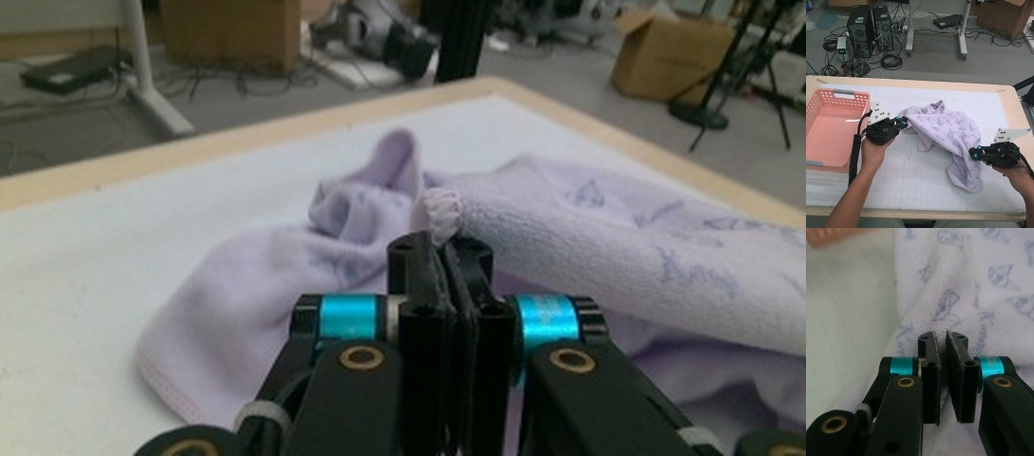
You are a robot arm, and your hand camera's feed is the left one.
**Estimate depth: pixel (76, 424). I need it in metres. No need to be exact. Tell me briefly.**
About 0.2 m from the camera.

**How far into the scene is pixel (311, 179), counting from the camera, in metres? No need to be exact. Tell me briefly.**
Estimated at 0.4 m.

**Could you tell me how far apart pixel (634, 63) and pixel (76, 424) really are, in metres? No need to be exact. Tell me briefly.**
Just about 2.8 m.

**Identify whichever of pixel (740, 46) and pixel (217, 191) lies farther from the camera. Answer in a sentence.**
Pixel (740, 46) is the more distant one.

**So how far away from us is pixel (634, 63) in this picture, in metres? No need to be exact. Answer in a sentence.**
That's 2.5 m.

